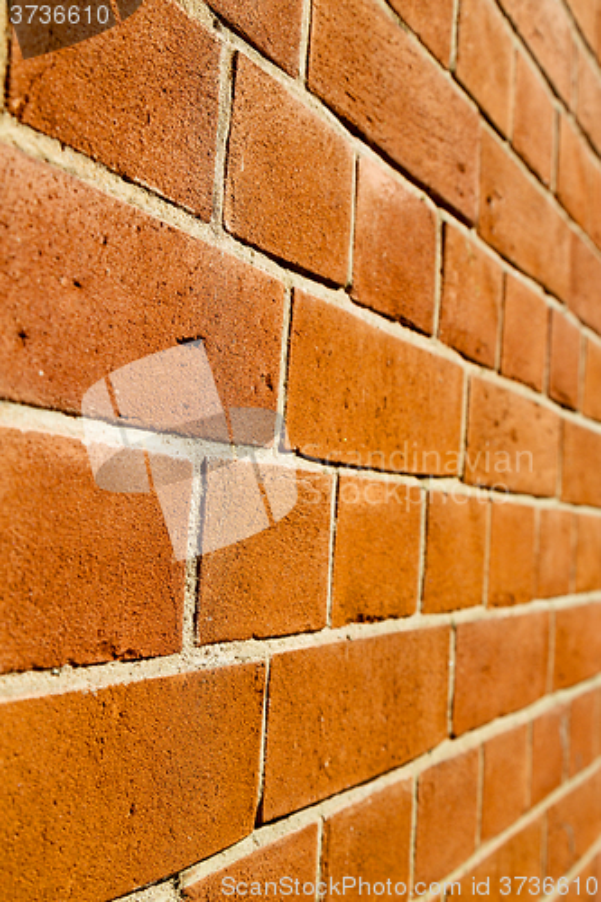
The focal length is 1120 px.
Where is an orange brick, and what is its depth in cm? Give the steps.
Position in the image: (287, 177)
Endpoints: (244, 56), (327, 278)
Apparent size = √((327 − 244)² + (278 − 56)²) = 237 px
Real size ≈ 9.5 cm
Depth = focal length × real size / apparent size = 1120 × 9.5 / 237 = 44.9 cm
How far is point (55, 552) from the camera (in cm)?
36.1
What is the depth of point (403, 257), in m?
0.529
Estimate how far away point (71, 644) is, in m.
0.367
